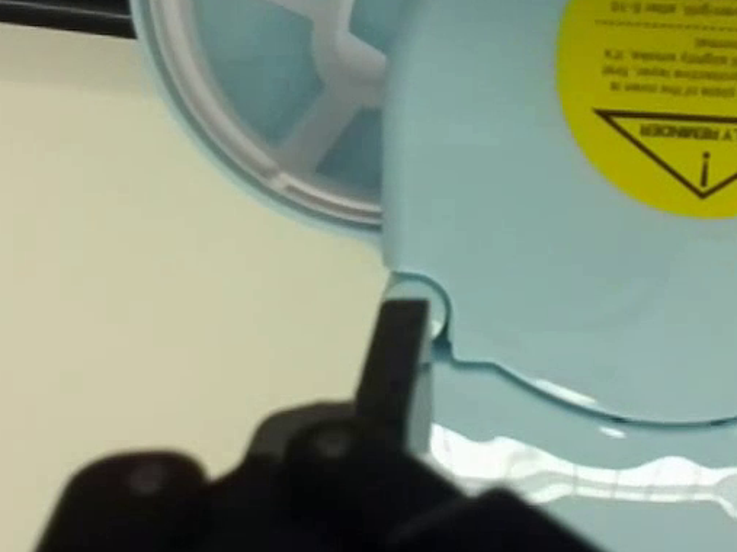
The camera depth at pixel column 228, row 349 is 47.4 centimeters.
Along the camera's viewing axis, pixel column 415, row 47 is 21.9 centimeters out.
The camera depth at pixel column 316, row 47 is 27.5 centimeters.
The camera is separated from pixel column 234, row 79 by 25.6 centimeters.
The distance from pixel column 515, row 475 to pixel column 316, row 47 is 11.9 centimeters.
